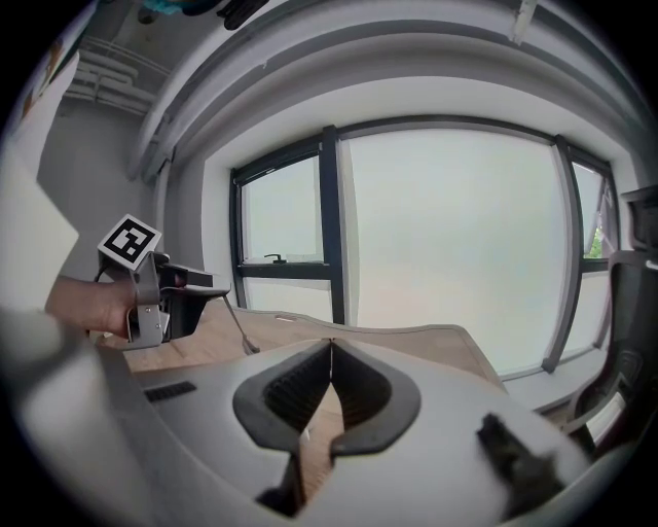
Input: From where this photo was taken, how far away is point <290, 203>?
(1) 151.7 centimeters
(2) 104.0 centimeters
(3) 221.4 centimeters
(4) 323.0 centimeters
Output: (2) 104.0 centimeters
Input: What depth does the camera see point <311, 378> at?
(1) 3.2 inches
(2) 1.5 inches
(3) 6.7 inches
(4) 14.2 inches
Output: (1) 3.2 inches
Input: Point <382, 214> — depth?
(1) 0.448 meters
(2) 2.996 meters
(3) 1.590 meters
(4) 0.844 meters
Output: (4) 0.844 meters
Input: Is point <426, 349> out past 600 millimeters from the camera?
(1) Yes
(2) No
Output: (2) No
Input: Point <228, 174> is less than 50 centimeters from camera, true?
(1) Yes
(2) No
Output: (2) No
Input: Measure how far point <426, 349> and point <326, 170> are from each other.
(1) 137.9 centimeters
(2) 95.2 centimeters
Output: (2) 95.2 centimeters
